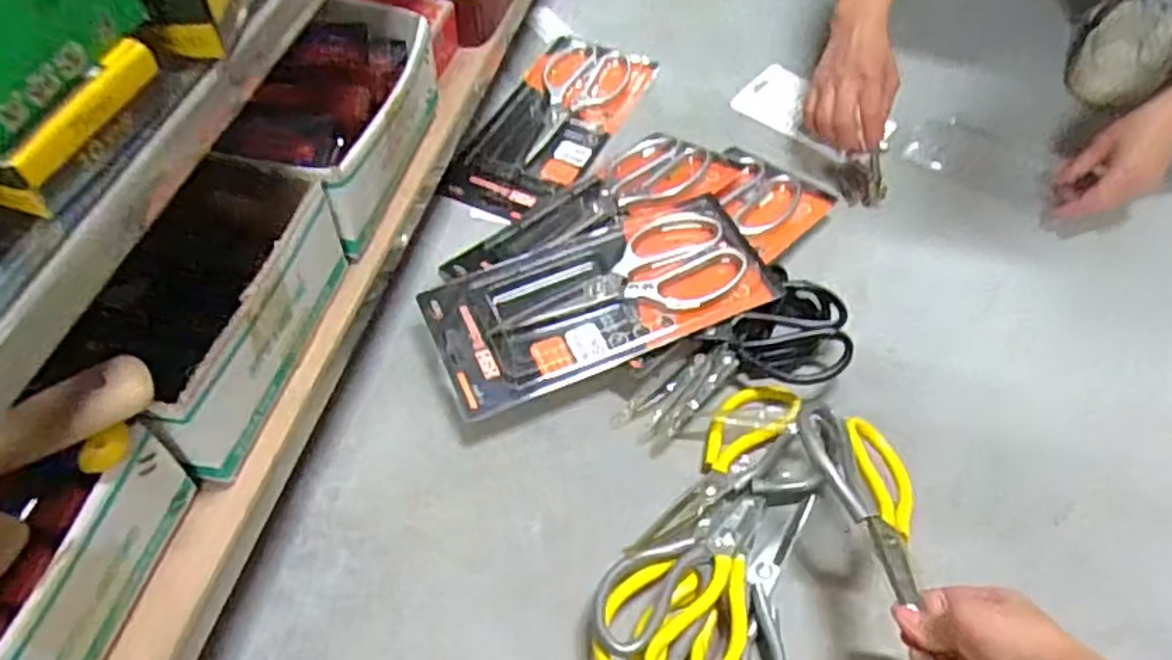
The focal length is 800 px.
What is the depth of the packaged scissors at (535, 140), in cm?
84.0
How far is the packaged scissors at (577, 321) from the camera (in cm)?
67.1
